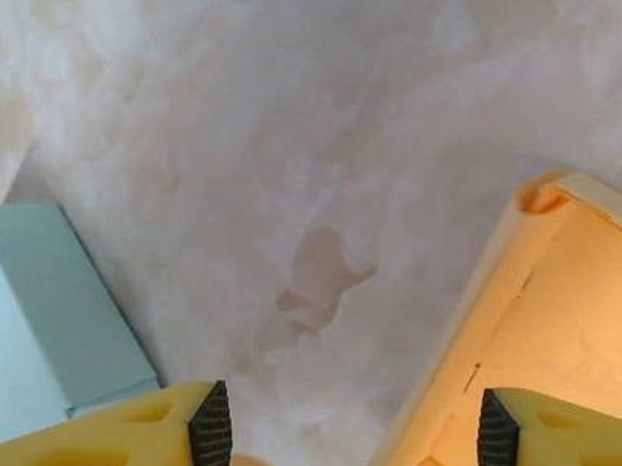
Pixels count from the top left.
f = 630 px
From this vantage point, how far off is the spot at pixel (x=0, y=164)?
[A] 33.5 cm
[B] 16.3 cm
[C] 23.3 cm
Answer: [A]
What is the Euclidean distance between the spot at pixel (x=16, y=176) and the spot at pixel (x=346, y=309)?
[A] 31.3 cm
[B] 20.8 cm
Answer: [B]
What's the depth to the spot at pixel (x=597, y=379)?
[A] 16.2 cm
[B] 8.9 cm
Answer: [A]
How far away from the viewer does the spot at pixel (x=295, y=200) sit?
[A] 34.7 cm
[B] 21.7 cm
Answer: [B]
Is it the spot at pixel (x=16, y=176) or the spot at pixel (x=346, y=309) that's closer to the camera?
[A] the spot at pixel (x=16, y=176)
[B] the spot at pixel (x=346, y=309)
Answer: [B]
